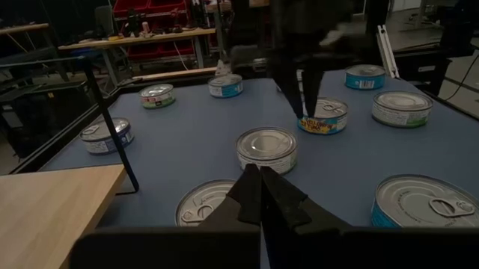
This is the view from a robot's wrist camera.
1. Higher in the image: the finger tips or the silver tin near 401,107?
In the image, the silver tin near 401,107 appears higher than the finger tips.
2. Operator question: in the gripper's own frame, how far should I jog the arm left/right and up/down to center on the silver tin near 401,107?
You'd move 24.7 cm right and 3.3 cm down.
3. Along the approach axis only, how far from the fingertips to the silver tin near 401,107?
Close to 28.3 cm.
